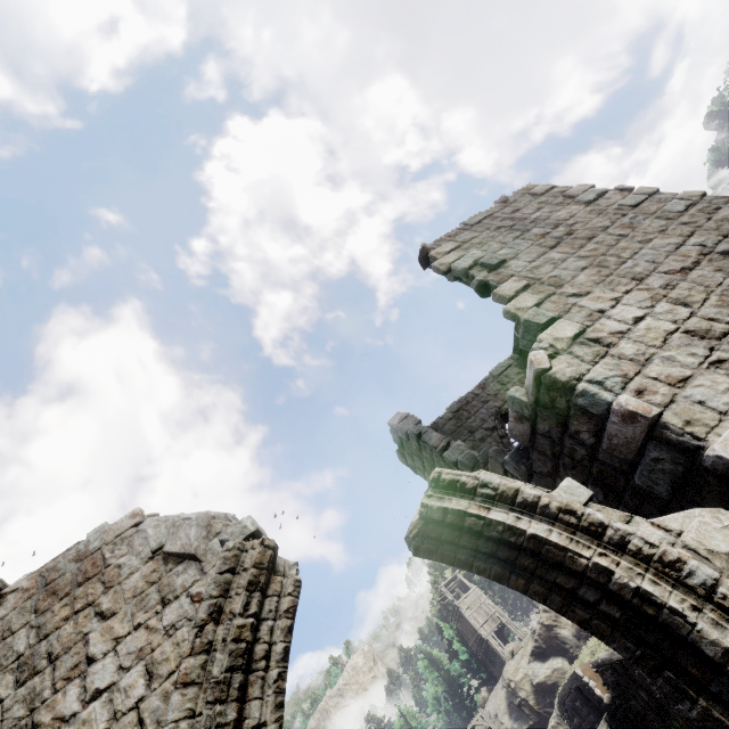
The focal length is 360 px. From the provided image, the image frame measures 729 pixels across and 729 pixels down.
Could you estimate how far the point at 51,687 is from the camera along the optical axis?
3199 millimetres

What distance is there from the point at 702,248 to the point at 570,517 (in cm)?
545

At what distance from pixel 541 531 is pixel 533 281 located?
433 centimetres

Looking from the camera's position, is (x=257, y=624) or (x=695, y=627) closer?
(x=695, y=627)

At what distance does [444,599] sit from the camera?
40.8m

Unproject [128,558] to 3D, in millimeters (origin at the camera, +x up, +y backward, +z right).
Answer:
(-2125, -3988, -2586)

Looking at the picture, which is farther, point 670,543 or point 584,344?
point 584,344

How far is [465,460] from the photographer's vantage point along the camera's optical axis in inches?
304

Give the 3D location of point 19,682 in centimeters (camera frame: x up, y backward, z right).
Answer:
(-287, -329, -311)

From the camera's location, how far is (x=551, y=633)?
26.5 metres

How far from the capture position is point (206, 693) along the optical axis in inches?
111

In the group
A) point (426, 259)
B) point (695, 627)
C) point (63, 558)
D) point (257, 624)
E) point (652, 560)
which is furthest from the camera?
point (426, 259)

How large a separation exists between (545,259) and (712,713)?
237 inches

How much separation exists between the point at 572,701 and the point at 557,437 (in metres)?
25.1

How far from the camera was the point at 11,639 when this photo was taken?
3.60 m

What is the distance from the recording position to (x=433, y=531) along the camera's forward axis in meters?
3.57

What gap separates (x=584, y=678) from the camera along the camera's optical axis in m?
18.4

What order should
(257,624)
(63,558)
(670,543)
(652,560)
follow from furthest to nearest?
1. (63,558)
2. (257,624)
3. (670,543)
4. (652,560)

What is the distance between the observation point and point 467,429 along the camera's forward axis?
10.9 metres

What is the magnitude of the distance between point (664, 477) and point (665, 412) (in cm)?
74

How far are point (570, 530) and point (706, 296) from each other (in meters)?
4.14

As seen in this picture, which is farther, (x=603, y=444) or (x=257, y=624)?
(x=603, y=444)

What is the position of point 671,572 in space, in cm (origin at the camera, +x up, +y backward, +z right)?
(-153, -268, 226)
